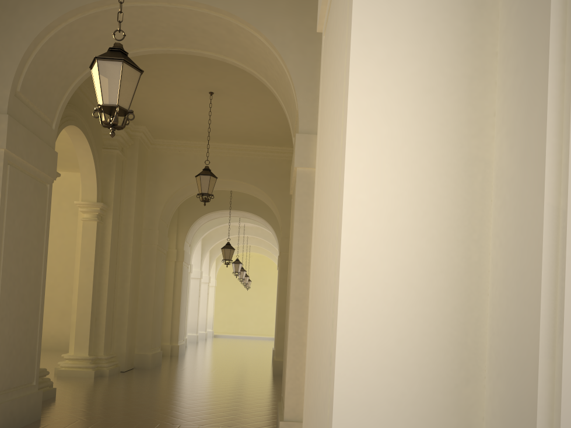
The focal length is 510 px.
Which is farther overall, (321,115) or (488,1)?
(321,115)

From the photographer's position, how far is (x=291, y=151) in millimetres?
15349

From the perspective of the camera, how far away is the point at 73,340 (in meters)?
12.5

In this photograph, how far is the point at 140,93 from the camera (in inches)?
482

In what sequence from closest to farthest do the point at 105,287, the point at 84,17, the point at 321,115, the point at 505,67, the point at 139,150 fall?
the point at 505,67, the point at 321,115, the point at 84,17, the point at 105,287, the point at 139,150

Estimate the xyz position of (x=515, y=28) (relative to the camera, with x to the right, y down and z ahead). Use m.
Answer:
(0.79, -0.63, 1.88)

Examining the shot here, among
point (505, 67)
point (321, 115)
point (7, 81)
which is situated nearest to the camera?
point (505, 67)

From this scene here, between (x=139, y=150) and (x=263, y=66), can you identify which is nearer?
(x=263, y=66)

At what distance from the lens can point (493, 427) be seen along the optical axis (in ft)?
5.46

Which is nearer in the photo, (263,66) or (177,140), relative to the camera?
(263,66)

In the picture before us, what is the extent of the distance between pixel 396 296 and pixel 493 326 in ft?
1.16

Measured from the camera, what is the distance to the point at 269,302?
4086cm

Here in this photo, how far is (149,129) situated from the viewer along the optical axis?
1447 centimetres

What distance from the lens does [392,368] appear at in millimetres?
1773

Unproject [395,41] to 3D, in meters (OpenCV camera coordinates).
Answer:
(0.41, -0.63, 2.01)

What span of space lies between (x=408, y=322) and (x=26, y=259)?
258 inches

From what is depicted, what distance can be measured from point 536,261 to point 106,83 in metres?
4.34

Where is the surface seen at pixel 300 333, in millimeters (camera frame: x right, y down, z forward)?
(180, 1465, 6174)

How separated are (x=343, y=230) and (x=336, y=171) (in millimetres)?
371

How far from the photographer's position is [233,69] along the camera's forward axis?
35.6 ft

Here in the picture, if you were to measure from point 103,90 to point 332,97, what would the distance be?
3072 mm

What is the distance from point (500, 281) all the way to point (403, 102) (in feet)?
2.43

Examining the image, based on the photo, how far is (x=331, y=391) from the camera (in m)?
1.81
